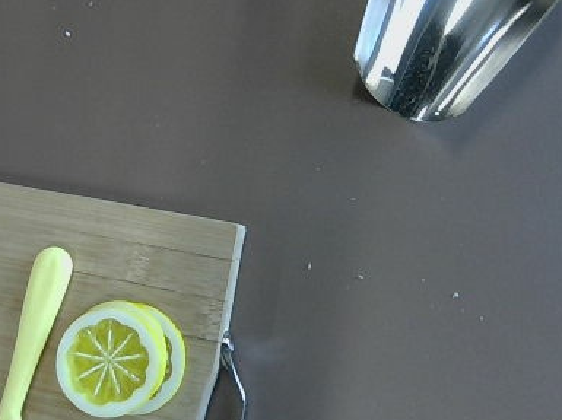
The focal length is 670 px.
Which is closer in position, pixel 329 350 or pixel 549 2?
pixel 549 2

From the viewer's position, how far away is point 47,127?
0.412 meters

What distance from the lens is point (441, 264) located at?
0.371 m

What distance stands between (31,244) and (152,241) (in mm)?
72

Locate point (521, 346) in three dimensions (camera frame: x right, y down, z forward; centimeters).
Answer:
(12.8, 7.2, 36.1)

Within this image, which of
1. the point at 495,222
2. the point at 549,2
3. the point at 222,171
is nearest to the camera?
the point at 549,2

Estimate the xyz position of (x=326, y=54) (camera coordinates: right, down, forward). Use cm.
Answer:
(2.6, -9.0, 38.8)

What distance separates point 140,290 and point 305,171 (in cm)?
11.4

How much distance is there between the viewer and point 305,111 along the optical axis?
1.272ft

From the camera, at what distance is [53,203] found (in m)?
0.392

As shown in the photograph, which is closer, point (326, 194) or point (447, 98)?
point (447, 98)

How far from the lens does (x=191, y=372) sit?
37.3 centimetres

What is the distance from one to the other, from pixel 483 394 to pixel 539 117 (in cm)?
15.3

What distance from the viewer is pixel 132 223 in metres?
0.383

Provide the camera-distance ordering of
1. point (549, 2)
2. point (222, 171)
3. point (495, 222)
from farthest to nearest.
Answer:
point (222, 171) > point (495, 222) > point (549, 2)

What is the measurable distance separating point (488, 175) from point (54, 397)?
269mm

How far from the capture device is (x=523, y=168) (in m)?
0.366

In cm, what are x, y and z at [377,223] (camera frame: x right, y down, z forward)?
(5.4, 0.8, 37.7)

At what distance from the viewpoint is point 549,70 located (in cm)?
36.7

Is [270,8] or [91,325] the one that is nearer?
[91,325]

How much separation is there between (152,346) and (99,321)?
0.033 metres

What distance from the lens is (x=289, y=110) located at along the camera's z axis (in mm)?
389

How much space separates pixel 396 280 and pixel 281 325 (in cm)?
6.9
